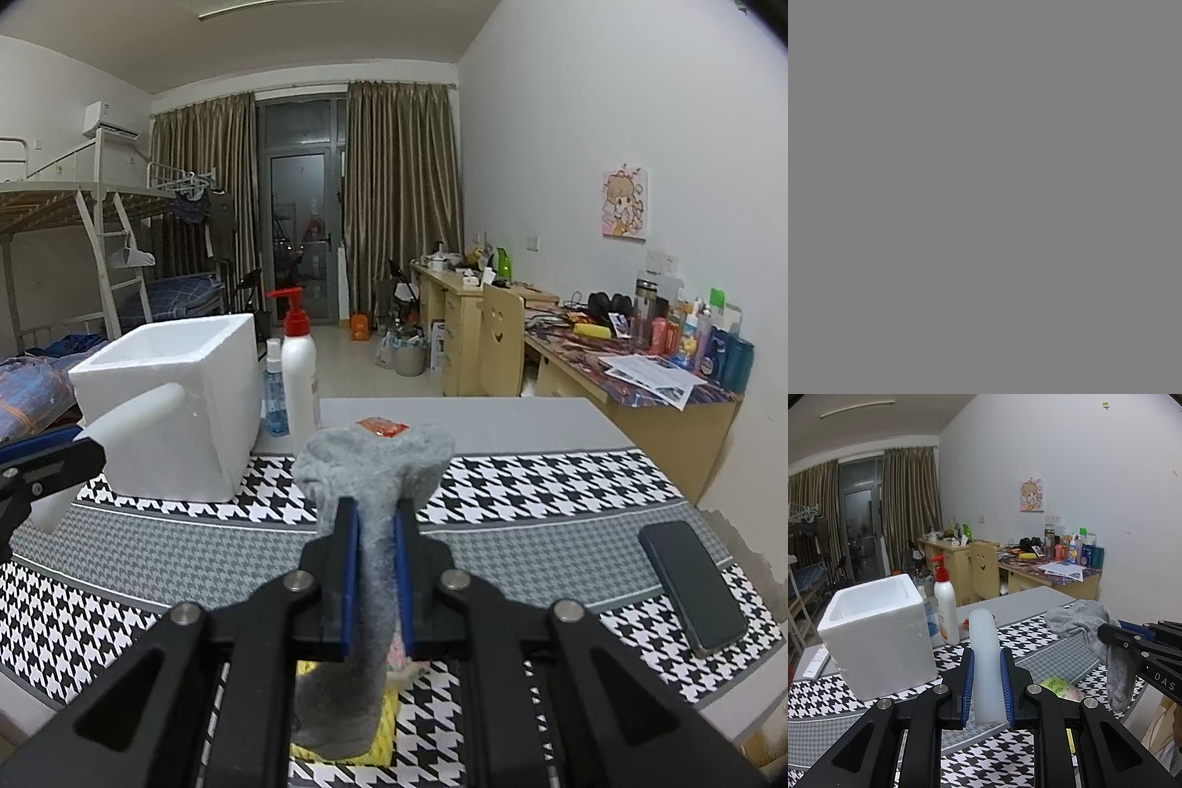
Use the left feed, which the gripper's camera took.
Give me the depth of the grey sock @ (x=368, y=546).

10.6 cm.

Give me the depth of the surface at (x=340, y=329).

385.0 cm.

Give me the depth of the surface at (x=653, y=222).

100.2 cm.

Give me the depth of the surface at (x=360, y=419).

51.8 cm.

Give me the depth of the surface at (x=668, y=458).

72.4 cm.

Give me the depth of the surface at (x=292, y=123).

307.1 cm.

